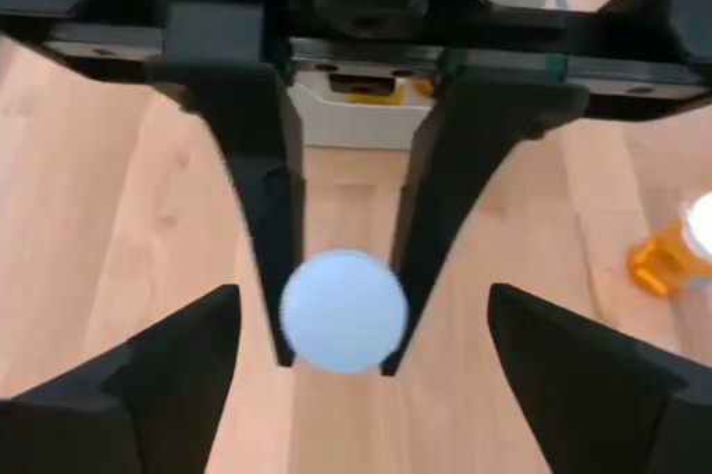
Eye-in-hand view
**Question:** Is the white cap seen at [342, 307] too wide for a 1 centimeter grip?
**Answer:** Yes.

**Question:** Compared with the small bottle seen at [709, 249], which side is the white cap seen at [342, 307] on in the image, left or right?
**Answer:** Left.

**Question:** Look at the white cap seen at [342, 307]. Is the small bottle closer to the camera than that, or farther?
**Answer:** Farther.

